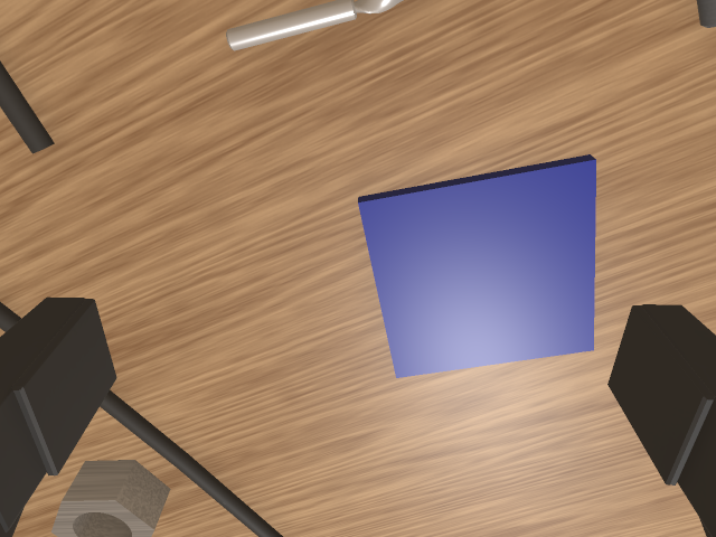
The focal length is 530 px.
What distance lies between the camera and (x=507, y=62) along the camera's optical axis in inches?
5.80

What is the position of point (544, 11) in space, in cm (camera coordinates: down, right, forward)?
(-6.8, 4.9, 14.1)

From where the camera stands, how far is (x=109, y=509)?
214 millimetres

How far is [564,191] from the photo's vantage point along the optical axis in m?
0.16

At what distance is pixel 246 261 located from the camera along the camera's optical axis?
18.0 cm

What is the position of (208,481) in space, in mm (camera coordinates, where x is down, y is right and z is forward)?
(91, -64, 227)

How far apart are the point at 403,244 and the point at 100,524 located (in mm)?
188

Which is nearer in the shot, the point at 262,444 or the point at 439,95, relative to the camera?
the point at 439,95

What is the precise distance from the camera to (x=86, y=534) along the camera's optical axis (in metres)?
0.23

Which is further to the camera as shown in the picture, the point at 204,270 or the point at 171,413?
the point at 171,413

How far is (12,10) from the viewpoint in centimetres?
14.4

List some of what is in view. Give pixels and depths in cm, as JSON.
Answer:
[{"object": "tile", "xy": [486, 266], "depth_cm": 17.3}, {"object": "nut", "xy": [112, 496], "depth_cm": 21.3}]

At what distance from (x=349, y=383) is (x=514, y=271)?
0.08 meters

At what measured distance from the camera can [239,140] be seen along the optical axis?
0.16 metres

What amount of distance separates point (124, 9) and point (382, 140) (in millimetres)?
78

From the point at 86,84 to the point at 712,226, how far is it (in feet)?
0.64

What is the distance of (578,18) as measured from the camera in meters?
0.14

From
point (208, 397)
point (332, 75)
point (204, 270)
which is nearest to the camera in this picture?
point (332, 75)
